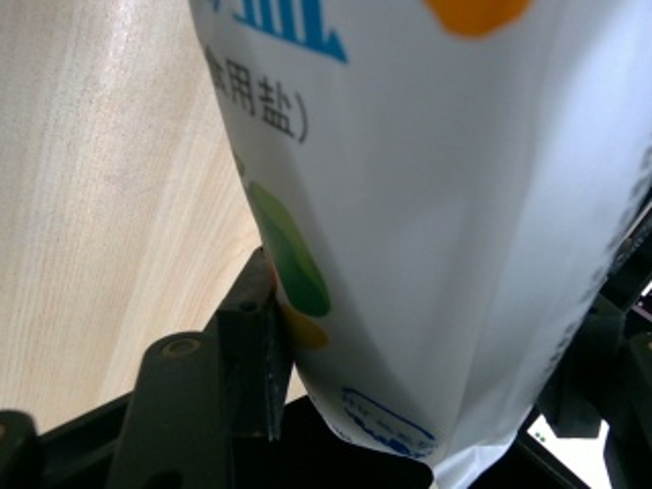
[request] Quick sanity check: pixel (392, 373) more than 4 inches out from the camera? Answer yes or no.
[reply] No.
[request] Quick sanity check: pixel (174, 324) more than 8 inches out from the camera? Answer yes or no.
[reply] Yes.
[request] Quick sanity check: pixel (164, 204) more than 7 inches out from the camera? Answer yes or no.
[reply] Yes.
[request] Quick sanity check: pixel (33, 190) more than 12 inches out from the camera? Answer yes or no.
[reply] No.
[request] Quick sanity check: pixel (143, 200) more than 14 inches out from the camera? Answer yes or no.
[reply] No.
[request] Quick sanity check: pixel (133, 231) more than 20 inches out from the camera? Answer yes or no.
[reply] No.
